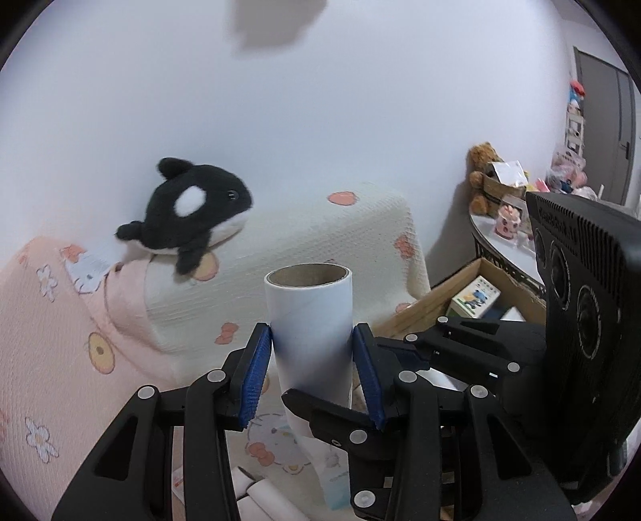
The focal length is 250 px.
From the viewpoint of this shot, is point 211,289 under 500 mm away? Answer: yes
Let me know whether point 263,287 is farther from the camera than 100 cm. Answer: no
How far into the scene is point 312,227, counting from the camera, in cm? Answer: about 39.6 cm
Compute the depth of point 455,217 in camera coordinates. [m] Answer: about 0.785 m
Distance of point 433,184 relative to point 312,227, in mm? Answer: about 476 mm
